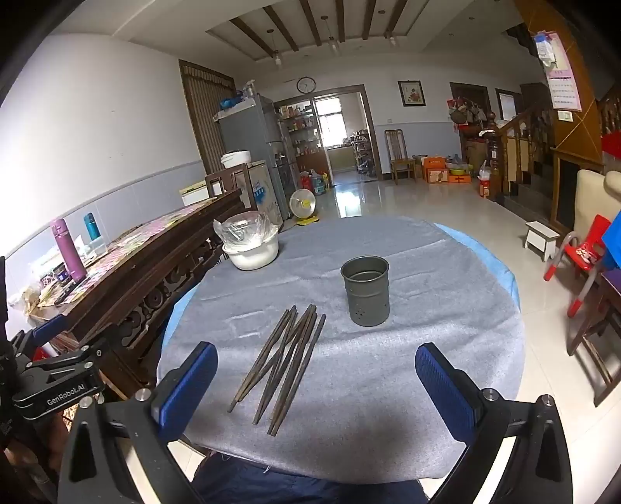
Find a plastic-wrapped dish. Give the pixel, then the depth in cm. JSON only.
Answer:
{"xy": [250, 242], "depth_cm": 64.3}

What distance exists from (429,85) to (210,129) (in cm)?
401.1

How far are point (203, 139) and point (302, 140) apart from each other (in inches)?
93.72

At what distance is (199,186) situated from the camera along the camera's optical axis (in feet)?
5.571

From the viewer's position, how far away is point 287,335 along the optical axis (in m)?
0.421

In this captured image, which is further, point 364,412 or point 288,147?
point 288,147

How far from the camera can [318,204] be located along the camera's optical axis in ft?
11.657

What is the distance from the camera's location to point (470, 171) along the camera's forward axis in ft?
11.258

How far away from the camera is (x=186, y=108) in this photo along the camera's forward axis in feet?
6.203

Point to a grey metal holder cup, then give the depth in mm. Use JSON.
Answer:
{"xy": [366, 291], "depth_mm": 362}

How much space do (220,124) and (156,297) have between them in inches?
115.33

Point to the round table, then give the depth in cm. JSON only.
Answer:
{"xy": [446, 318], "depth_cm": 36.0}

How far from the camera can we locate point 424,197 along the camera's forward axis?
9.572 ft

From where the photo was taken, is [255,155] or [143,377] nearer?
[143,377]

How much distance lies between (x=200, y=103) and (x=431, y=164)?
146.53 inches

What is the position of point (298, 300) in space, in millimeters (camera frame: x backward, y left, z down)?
(-515, 34, 59)

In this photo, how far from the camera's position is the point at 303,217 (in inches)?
109.62

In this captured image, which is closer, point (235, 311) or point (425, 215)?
point (235, 311)

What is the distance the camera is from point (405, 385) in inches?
11.16

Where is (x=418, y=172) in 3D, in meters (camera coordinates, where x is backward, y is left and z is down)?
(-3.862, -1.929, -1.876)

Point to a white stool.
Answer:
[542,236]
